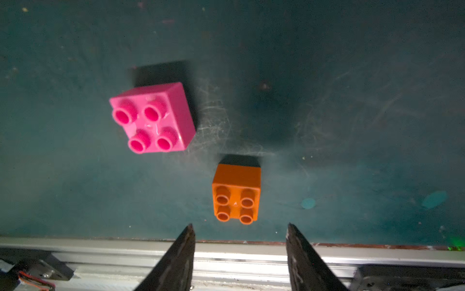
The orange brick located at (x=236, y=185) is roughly 31 millimeters across.
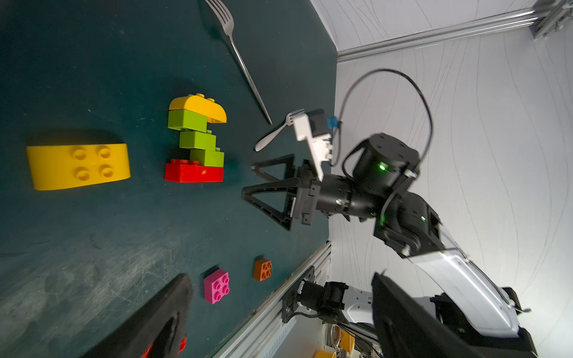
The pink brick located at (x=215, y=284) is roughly 36 millimeters across.
